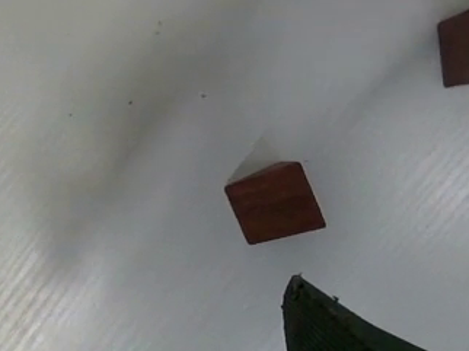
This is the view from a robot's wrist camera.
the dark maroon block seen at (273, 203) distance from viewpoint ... 10 inches
